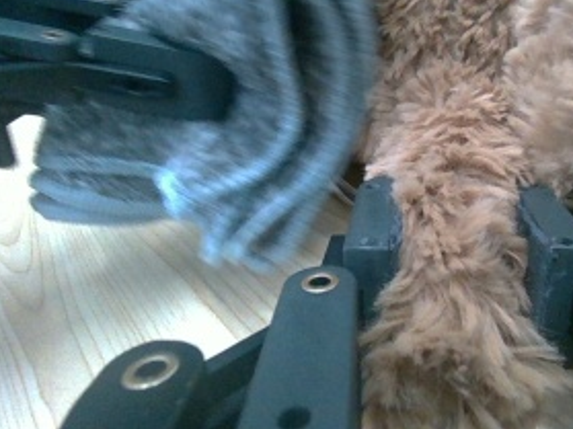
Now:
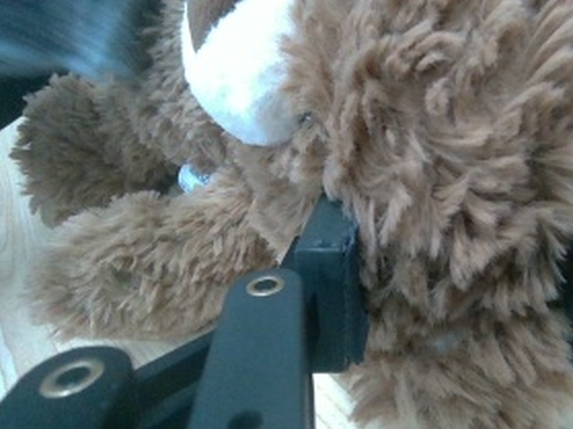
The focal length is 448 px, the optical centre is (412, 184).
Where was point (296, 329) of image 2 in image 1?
on the gripper
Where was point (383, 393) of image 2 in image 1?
out of view
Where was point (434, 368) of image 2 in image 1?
out of view
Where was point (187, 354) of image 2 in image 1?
on the gripper
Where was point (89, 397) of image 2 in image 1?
on the gripper
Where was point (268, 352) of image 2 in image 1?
on the gripper
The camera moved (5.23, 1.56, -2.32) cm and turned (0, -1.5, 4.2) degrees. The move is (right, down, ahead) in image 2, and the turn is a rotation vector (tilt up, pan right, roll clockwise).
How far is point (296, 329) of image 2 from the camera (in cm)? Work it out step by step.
In image 1: it moves with the camera, so can't triangulate
Depth: about 5.9 cm
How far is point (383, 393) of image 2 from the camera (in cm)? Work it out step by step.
In image 1: out of view, so can't triangulate
Depth: about 8.8 cm
